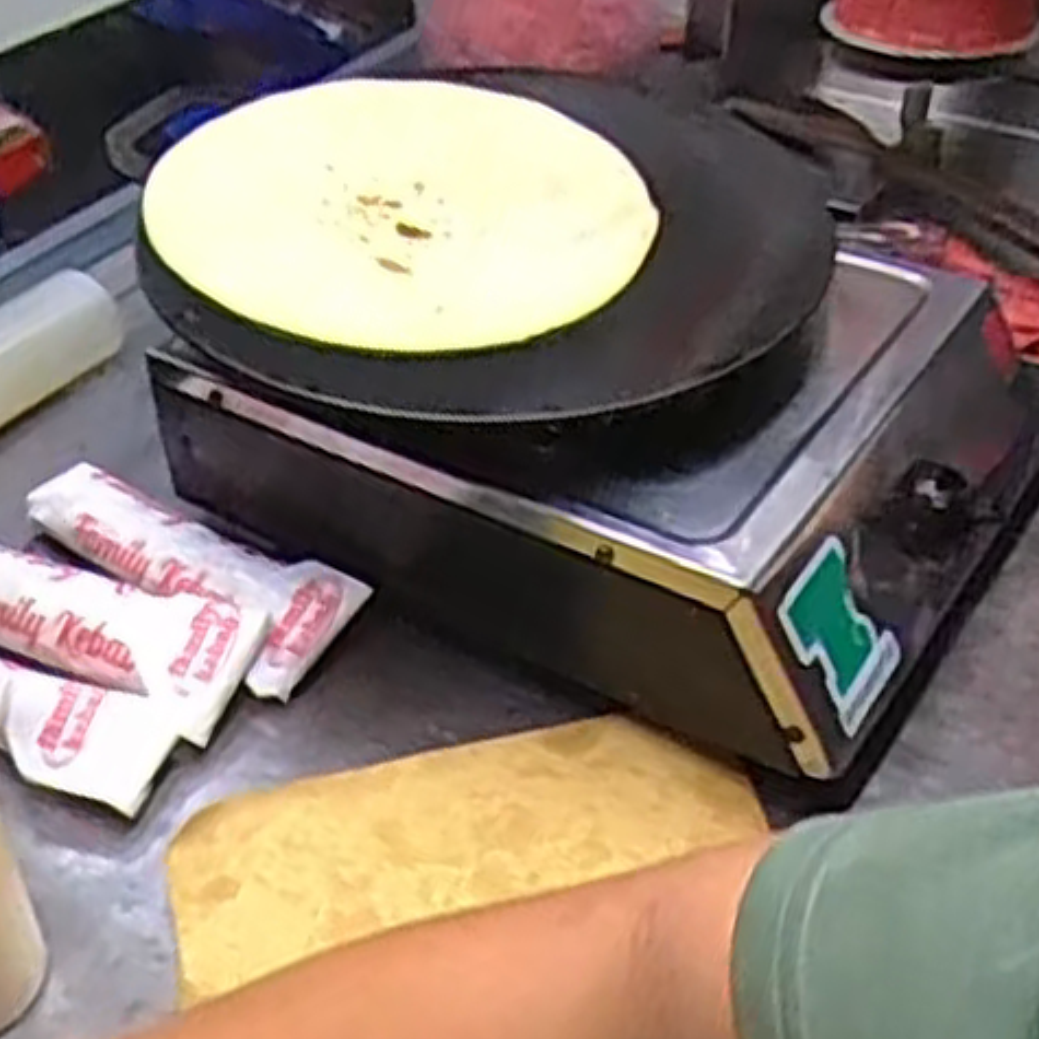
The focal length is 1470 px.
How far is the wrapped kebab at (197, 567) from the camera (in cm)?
74.2
